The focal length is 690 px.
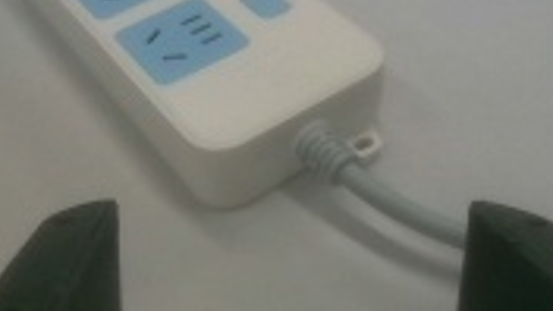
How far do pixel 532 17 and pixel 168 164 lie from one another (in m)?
0.153

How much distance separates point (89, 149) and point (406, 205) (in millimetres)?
110

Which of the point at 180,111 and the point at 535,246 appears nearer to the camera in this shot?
the point at 535,246

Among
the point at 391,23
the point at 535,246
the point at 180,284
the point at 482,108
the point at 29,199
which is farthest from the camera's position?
the point at 391,23

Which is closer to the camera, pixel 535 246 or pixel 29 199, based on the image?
pixel 535 246

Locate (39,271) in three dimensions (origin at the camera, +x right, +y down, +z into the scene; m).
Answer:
(-0.028, 0.014, 0.078)

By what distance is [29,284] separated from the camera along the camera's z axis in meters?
0.075

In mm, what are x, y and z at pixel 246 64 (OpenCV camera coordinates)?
(-10, -28, 216)

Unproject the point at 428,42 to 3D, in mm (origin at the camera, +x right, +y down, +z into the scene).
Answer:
(57, -42, 266)

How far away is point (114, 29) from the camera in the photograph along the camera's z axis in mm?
229

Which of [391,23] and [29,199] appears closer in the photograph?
[29,199]

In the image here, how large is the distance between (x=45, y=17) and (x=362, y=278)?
165mm

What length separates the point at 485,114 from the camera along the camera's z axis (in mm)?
240

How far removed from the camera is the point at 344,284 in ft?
0.646

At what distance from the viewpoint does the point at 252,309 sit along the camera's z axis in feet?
0.630

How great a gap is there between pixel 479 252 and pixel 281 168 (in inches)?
4.75

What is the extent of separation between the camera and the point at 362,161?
22.1 cm

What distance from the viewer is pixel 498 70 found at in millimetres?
254

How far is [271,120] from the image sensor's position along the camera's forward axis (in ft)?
0.654

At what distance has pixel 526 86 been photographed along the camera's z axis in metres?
0.249

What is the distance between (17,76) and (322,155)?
0.130 m

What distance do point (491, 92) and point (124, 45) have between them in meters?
0.128

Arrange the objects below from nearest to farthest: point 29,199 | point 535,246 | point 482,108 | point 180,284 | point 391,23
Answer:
point 535,246 < point 180,284 < point 29,199 < point 482,108 < point 391,23
